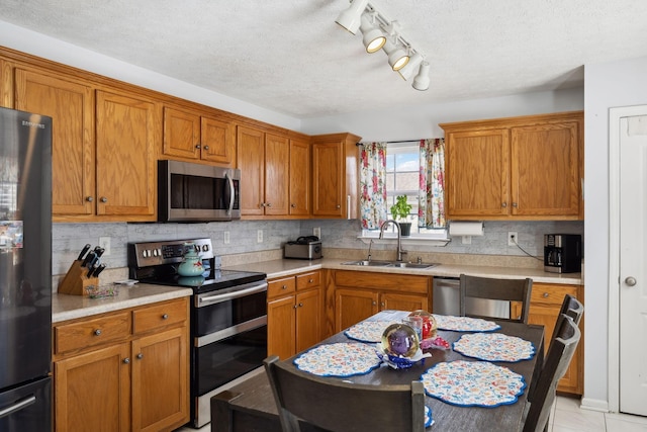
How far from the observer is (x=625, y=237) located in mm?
3088

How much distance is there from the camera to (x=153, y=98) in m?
2.94

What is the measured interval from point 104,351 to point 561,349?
2119mm

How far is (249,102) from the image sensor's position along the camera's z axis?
424 cm

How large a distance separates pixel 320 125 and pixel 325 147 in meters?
0.46

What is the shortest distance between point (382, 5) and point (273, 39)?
75 cm

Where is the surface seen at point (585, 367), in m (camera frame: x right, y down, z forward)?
(1.87, 1.08, 3.19)

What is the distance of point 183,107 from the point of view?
316 cm

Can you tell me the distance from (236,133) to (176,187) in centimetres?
83

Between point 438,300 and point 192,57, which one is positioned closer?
point 192,57

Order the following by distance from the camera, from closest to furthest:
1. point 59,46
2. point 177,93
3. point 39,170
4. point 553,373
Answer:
point 553,373 < point 39,170 < point 59,46 < point 177,93

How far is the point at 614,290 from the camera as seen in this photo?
3.10m

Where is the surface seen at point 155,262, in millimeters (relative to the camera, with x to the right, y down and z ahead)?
(-1213, 335, 3229)

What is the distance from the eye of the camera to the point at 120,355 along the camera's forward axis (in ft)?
7.88

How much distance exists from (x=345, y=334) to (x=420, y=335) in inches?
13.8

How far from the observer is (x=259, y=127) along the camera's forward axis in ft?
12.8

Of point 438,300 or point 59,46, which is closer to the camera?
point 59,46

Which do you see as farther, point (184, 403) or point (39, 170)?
point (184, 403)

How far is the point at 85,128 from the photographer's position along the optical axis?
2525mm

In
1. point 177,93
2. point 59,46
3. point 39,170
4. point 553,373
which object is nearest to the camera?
point 553,373

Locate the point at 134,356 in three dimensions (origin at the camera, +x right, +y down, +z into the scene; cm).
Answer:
(-104, 78, 247)

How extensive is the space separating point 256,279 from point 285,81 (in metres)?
1.57

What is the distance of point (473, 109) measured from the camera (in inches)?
164
